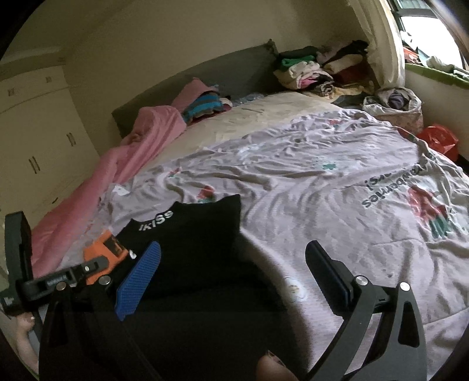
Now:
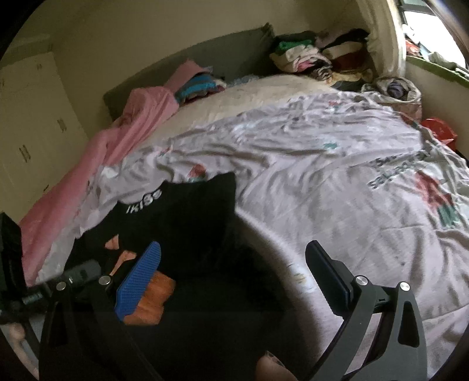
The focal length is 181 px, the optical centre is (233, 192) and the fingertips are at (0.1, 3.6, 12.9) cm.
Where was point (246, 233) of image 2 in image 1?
[249, 250]
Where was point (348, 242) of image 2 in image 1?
[340, 257]
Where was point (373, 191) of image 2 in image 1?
[366, 209]
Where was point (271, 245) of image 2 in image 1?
[270, 261]
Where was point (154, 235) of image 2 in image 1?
[166, 251]
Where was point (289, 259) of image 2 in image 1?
[285, 273]
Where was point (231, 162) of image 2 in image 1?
[237, 185]
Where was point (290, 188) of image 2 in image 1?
[290, 209]
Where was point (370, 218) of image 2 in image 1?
[362, 235]
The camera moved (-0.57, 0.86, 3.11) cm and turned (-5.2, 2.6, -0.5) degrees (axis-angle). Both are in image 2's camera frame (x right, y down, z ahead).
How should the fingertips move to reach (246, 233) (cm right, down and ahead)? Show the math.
Match in image 1: (249, 250)
Lens distortion: small
With the camera's turn undone = (249, 250) rotated by (5.2, -2.6, 0.5) degrees = (240, 232)
Disparity in x = 240 - 246 = -6 px, too small to triangulate
Depth ~ 21.5 cm
Right of the camera ~ 1.7 cm
Down from the camera ~ 5.0 cm
Offset = (right, down, depth) - fingertips = (1.7, 5.0, 21.5) - (0.1, 3.6, 12.9) = (1.6, 1.4, 8.6) cm
Between the fingers? no
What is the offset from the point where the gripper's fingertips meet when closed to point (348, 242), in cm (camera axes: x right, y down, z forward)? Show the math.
Match in image 1: (340, 257)
Lens distortion: too large to triangulate
Depth ~ 16.5 cm
Right of the camera ~ 12.9 cm
Down from the camera ~ 5.6 cm
Offset = (right, down, depth) - fingertips = (12.9, 5.6, 16.5) - (0.1, 3.6, 12.9) = (12.8, 2.0, 3.6) cm
Between the fingers? no
